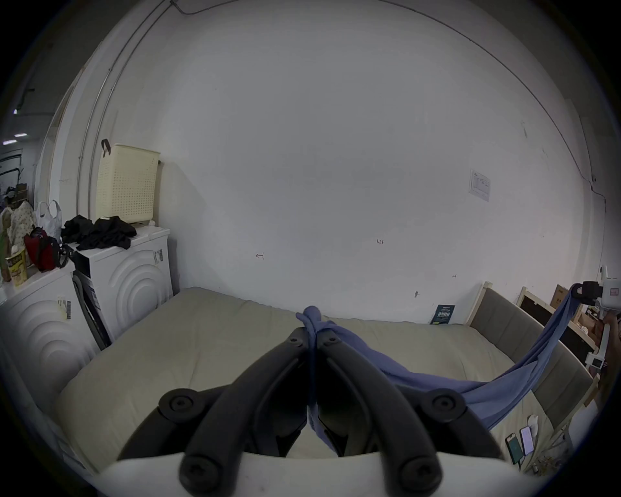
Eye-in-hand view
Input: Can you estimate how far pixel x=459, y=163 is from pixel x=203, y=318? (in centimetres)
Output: 168.9 centimetres
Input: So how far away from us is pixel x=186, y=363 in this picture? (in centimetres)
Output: 48.9 centimetres
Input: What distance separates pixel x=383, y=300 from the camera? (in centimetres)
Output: 103.6 centimetres
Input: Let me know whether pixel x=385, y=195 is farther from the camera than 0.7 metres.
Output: yes
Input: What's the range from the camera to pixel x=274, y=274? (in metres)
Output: 1.036 metres
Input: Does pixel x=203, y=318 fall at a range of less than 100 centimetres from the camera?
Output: yes
